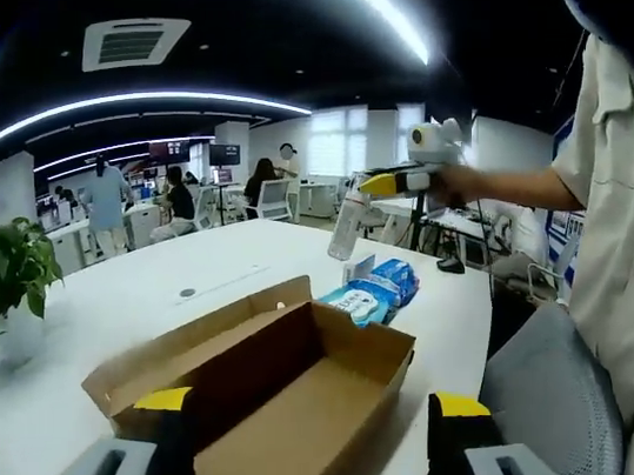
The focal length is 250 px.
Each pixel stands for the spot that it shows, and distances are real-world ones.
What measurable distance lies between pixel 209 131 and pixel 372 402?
22.631 ft

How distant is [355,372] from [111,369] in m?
0.352

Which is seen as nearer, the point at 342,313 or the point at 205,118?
the point at 342,313

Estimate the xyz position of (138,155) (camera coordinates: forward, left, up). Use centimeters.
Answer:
(479.2, 438.5, 227.1)

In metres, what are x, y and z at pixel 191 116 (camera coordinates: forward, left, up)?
(4.584, 2.744, 2.829)

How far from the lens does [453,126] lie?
29.7 centimetres

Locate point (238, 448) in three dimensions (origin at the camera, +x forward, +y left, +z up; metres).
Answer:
(0.178, 0.084, -0.215)

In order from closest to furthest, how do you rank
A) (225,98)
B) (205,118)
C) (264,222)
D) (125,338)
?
1. (125,338)
2. (264,222)
3. (225,98)
4. (205,118)

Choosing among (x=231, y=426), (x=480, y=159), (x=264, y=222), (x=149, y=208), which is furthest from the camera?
(x=480, y=159)

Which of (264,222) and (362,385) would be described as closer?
(362,385)

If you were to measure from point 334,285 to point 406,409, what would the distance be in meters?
0.361

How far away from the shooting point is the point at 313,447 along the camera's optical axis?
0.188 m

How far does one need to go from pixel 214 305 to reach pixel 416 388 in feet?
1.353

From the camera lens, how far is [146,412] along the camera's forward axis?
5.8 cm

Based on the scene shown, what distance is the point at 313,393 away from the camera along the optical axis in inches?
10.43

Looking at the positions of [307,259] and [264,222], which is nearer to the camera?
[307,259]

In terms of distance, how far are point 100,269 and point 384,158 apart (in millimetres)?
4668

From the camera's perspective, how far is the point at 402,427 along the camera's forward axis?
8.28 inches

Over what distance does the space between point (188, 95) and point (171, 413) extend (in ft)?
15.108

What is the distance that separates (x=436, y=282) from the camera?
1.977ft

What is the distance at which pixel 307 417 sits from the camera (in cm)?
22.7

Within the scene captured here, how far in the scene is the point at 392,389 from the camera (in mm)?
201

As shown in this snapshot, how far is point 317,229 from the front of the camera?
1.110 metres
